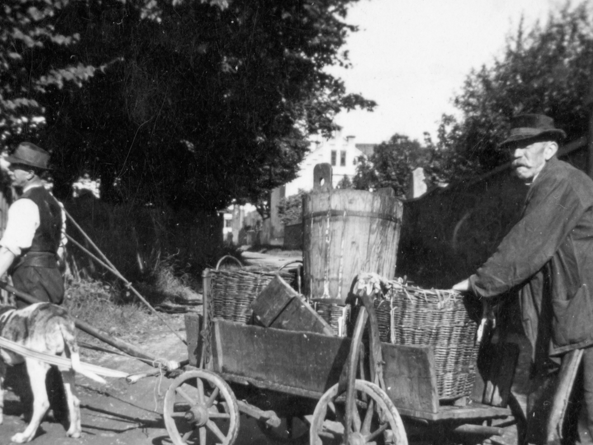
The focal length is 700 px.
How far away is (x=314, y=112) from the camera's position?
19657mm

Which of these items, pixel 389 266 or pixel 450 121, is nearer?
pixel 389 266

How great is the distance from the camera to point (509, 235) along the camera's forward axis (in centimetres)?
399

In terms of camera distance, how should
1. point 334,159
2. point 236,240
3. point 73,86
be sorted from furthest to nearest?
point 334,159
point 236,240
point 73,86

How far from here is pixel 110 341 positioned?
5.03 meters

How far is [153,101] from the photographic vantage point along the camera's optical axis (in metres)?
11.8

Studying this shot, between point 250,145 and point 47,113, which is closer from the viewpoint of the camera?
point 47,113

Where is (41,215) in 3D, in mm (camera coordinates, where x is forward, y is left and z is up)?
(5292, 1969, 53)

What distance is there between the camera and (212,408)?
574cm

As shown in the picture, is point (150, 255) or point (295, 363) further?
point (150, 255)

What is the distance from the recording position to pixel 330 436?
4188mm

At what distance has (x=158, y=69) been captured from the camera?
36.3 ft

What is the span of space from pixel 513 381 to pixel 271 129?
39.9 feet

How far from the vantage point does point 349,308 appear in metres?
4.47

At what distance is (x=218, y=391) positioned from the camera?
15.3ft

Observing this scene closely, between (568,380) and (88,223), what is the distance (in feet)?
40.3

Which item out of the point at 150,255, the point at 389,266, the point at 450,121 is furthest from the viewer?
the point at 150,255

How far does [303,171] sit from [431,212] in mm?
25164

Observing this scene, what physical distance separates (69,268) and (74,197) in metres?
3.82

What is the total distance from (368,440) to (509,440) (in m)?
2.23

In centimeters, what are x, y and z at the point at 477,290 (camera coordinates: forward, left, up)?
(399, -100, -38)

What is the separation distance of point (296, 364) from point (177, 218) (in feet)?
48.3

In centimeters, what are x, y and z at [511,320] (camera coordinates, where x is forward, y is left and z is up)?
(425, -127, -58)
